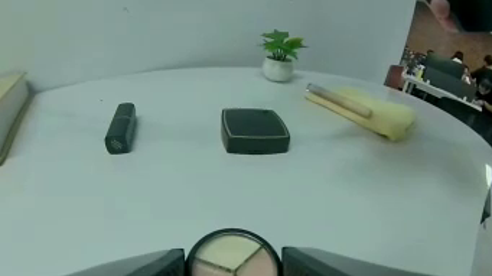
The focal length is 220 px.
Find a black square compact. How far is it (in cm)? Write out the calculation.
Position in the image: (256, 130)
Edge pixels: (221, 131), (287, 131)
Size in the image = 287 - 221 = 66 px
Actual size ~ 6.7 cm
Depth = focal length * actual size / size in the image = 220 * 6.7 / 66 = 22.3 cm
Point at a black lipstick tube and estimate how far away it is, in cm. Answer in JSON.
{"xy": [120, 127], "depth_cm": 19.4}
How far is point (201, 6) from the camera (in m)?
0.42
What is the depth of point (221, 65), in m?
0.53
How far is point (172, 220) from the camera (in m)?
0.14
